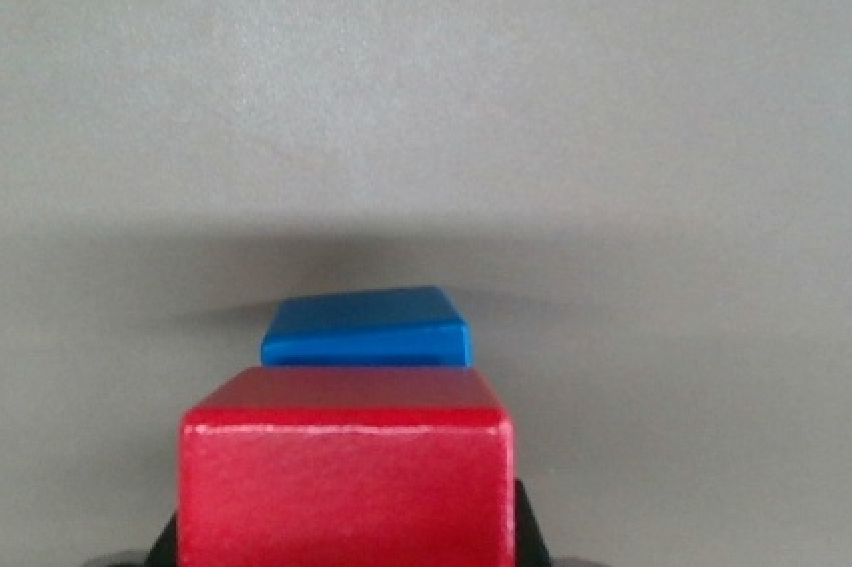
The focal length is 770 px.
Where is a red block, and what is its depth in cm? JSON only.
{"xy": [346, 508], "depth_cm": 11.9}
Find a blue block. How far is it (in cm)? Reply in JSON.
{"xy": [414, 324], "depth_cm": 19.1}
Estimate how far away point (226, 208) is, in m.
0.223
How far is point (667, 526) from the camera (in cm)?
24.6
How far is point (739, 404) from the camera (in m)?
0.243
